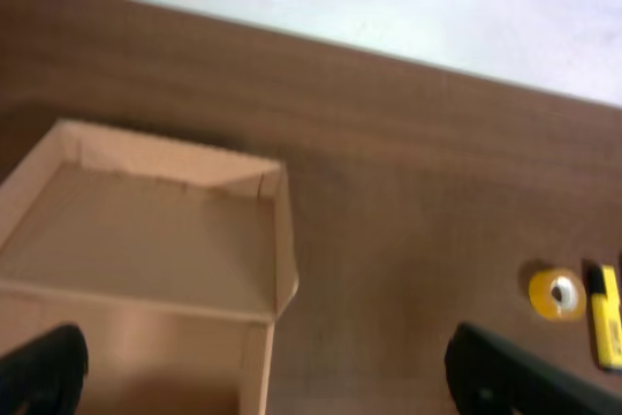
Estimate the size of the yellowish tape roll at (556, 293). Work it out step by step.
Physical size ~ 6.1 cm
Opposite edges: (529, 294), (585, 294)
Apparent size = 585 - 529 = 56 px
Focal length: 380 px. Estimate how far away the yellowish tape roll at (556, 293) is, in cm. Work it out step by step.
Distance from the camera = focal length * physical size / apparent size = 380 * 6.1 / 56 = 41.4 cm
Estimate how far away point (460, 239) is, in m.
0.427
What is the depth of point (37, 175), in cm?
29.8
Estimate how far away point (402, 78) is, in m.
0.477
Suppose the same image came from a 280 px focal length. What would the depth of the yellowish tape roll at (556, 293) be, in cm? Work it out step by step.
Distance from the camera = focal length * physical size / apparent size = 280 * 6.1 / 56 = 30.5 cm
